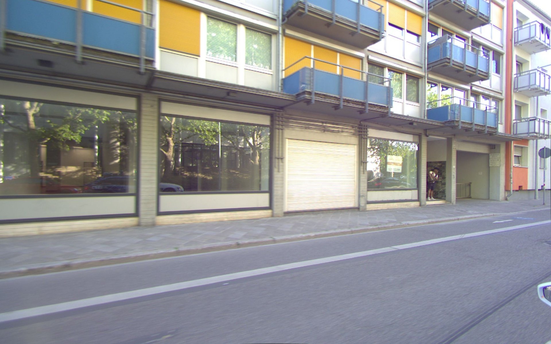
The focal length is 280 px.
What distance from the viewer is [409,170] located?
1392cm

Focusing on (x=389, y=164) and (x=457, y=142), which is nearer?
(x=389, y=164)

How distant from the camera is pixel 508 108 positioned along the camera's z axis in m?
17.6

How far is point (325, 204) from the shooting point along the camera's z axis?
35.1ft

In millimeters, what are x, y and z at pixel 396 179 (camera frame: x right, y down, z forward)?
(6082, 285, 14417)

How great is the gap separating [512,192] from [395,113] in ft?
43.8

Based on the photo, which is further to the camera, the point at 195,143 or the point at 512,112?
the point at 512,112

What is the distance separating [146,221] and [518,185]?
73.2 ft

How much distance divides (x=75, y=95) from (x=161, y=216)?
351 cm

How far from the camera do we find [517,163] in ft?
61.6

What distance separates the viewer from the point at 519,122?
1737 cm

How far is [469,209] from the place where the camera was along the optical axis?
12271 millimetres

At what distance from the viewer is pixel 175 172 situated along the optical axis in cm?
2115

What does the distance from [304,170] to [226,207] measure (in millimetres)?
3159

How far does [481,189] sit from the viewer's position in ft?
60.1

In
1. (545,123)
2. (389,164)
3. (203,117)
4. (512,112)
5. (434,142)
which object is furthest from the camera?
(512,112)

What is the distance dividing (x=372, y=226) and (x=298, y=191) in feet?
9.26

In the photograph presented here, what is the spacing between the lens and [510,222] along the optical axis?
9615mm

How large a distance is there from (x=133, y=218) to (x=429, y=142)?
15038 millimetres

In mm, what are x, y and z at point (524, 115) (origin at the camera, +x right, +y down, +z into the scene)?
(16556, -3766, 18955)

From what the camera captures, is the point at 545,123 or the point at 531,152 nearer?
the point at 545,123

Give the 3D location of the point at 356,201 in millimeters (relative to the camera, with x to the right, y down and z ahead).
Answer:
(3230, 1072, 11510)

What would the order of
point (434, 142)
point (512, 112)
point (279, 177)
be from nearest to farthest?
point (279, 177) < point (434, 142) < point (512, 112)
